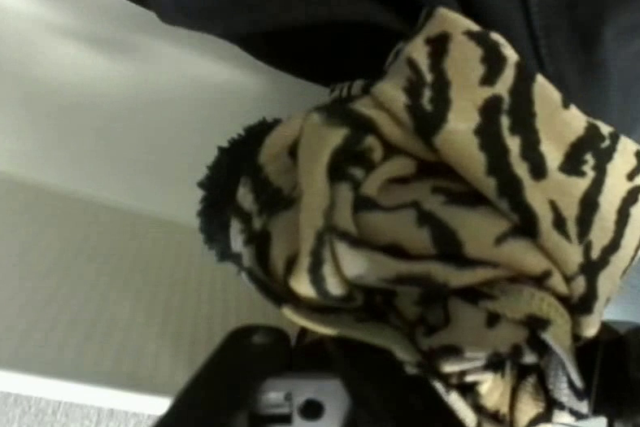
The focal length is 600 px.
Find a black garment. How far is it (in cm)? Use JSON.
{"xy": [611, 2], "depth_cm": 14.6}
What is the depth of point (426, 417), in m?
0.09
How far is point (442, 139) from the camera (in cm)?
10.9
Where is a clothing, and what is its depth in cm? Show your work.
Location: (427, 211)
Endpoints: (294, 115), (605, 305)
Span in the image = sqrt((605 - 294)^2 + (305 - 115)^2) = 364 px
Physical span ≈ 7.1 cm
Depth = focal length * physical span / span in the image = 600 * 7.1 / 364 = 11.7 cm
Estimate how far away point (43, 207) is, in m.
0.30
